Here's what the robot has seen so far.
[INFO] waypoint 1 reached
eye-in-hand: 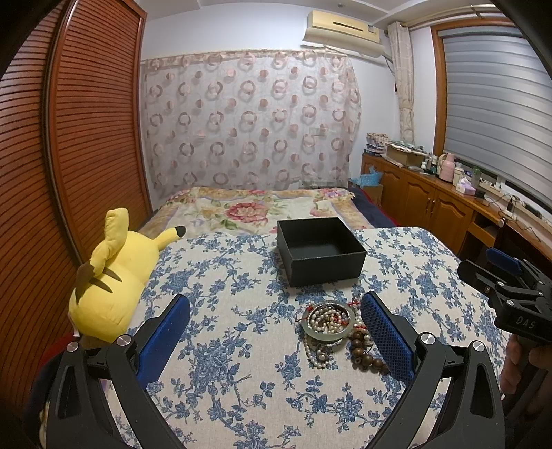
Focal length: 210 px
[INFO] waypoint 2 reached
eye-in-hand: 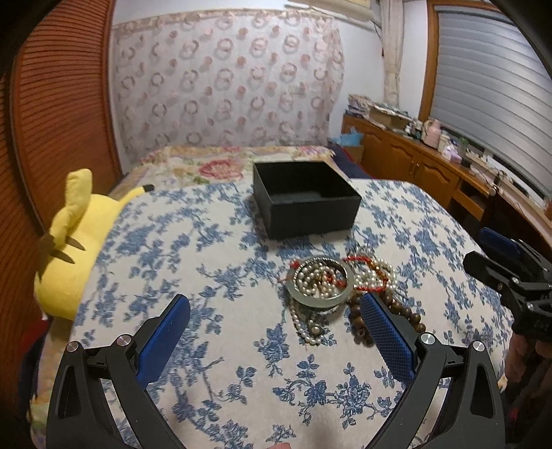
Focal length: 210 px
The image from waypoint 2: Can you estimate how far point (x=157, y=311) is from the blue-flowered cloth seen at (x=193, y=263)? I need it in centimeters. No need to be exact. 8
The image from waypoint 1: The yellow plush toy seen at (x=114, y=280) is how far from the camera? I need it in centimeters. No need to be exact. 45
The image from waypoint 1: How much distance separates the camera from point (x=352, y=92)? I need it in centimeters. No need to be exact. 181
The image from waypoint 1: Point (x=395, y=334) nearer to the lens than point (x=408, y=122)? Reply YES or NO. YES
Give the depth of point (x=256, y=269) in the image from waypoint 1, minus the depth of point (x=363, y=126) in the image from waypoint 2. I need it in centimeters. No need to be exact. -139
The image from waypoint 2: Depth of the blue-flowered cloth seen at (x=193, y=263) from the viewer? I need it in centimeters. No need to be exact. 24
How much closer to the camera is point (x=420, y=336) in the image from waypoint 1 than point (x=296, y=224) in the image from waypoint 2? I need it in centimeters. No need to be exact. 21
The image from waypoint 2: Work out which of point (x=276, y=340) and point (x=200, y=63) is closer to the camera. point (x=276, y=340)
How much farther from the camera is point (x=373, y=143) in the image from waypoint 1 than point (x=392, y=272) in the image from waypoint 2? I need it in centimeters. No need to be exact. 180
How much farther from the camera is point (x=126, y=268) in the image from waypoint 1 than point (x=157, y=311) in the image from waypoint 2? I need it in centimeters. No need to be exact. 32
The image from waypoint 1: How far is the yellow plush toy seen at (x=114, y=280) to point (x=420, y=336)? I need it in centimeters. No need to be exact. 63
